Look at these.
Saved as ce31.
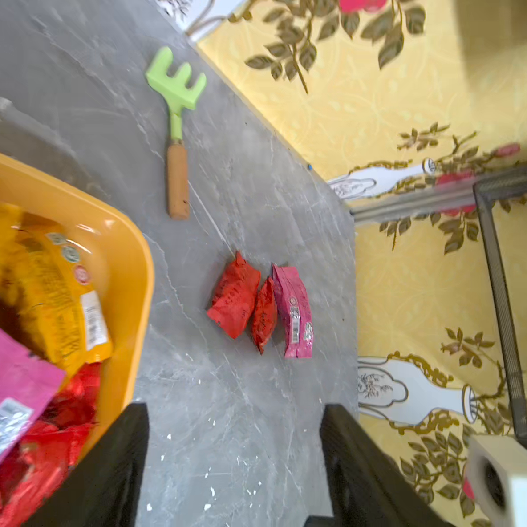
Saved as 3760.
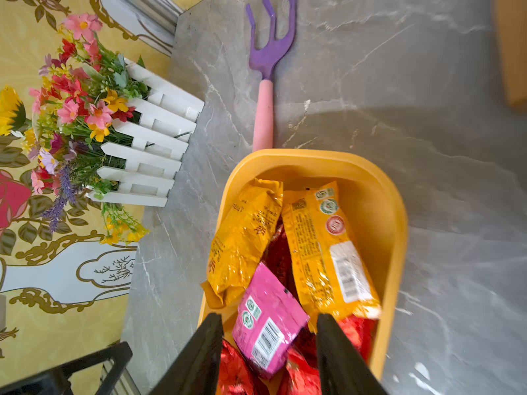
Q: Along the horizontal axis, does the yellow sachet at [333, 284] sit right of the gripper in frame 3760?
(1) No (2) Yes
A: 2
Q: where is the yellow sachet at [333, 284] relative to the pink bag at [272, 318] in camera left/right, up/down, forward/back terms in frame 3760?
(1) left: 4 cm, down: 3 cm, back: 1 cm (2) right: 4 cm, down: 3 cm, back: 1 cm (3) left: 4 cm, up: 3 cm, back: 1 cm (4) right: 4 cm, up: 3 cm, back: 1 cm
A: 4
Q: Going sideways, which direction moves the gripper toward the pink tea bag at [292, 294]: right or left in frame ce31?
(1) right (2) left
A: 1
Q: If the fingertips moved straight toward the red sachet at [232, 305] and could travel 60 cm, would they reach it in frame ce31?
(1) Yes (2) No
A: 1
